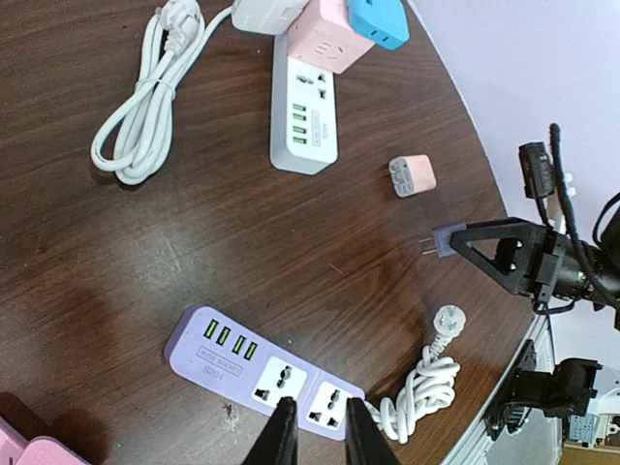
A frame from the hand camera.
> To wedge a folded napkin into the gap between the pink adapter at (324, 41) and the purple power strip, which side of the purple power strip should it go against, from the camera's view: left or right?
Right
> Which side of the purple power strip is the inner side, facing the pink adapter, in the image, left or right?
Right
